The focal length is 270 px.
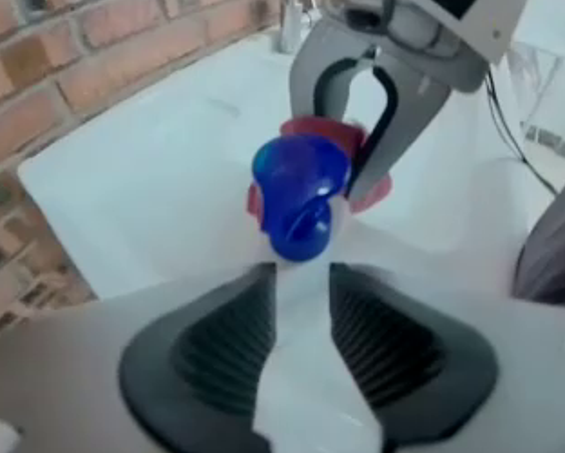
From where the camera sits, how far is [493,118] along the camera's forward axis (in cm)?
34.4

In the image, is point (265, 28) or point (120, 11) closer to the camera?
point (120, 11)

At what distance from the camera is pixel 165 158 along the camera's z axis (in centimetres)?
32.4

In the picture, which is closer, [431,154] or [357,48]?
[357,48]

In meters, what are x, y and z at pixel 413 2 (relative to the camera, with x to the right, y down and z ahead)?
(0.062, -0.099, 0.089)

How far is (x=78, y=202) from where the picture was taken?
0.281m

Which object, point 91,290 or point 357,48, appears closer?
point 357,48

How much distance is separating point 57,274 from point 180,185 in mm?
185

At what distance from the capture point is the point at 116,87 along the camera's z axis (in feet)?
1.010

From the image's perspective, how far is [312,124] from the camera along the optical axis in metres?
0.159

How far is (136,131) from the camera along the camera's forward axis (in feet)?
1.074

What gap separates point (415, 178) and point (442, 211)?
0.056 m

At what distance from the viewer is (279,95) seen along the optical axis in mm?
407

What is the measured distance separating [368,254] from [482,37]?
0.216m

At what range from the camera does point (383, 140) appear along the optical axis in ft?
0.502

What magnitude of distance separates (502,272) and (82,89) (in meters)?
0.511

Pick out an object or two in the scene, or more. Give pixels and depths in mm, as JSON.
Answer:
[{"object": "soap dispenser", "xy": [301, 183], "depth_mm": 145}]

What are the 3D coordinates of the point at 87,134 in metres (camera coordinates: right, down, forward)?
(-0.255, -0.102, 0.301)
